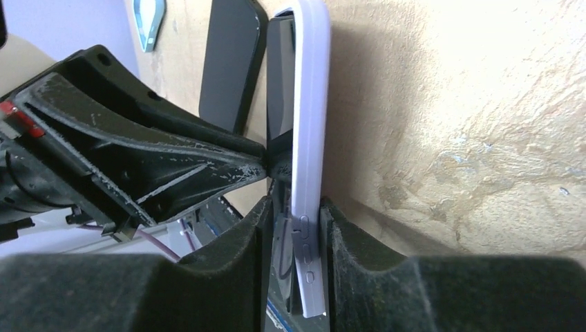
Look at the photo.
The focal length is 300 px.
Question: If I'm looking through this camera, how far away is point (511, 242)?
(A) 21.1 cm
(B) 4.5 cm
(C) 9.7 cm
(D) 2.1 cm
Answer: (C)

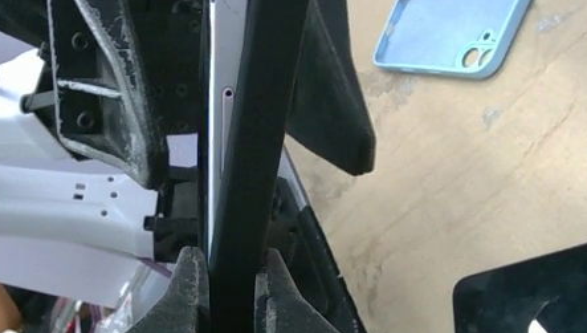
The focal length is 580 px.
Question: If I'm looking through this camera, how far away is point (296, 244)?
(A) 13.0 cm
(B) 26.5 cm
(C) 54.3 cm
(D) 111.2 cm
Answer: (C)

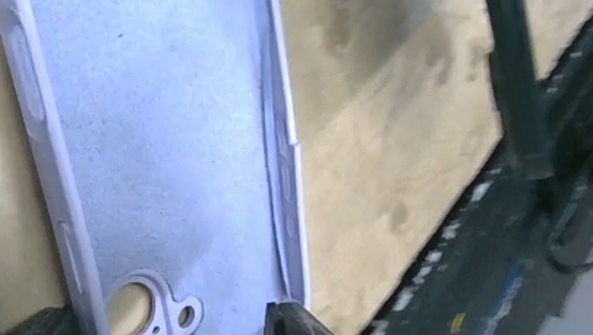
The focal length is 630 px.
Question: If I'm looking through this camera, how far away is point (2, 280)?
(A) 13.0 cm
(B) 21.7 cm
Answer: (A)

